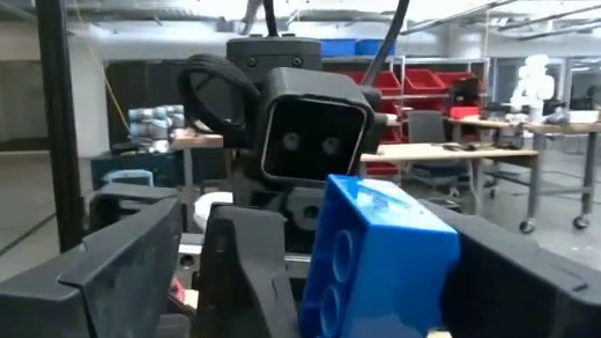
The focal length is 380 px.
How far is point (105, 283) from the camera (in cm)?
6.4
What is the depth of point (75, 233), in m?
0.66
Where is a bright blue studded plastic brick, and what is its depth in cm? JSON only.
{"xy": [387, 248], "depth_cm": 7.7}
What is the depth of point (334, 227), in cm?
9.3
